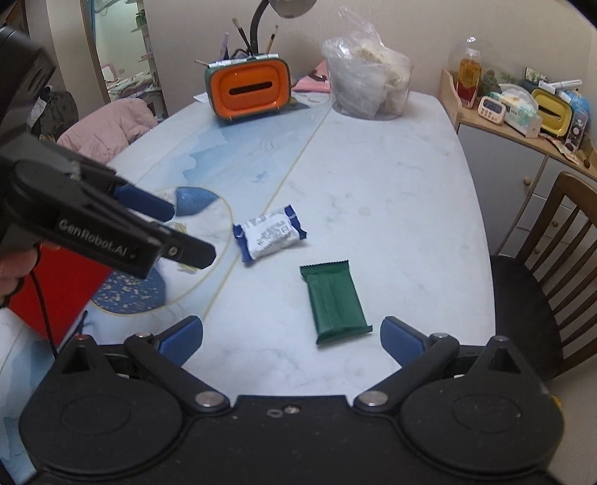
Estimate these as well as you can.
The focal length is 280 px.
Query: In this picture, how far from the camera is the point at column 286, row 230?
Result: 32.6 cm or so.
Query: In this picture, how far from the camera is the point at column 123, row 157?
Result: 56.4 cm or so.
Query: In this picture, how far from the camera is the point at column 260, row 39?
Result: 83.1 cm or so.
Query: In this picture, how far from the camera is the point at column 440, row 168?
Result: 43.6 cm or so.
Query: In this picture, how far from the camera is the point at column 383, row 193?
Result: 39.3 cm or so.
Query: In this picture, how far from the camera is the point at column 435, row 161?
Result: 45.3 cm or so.
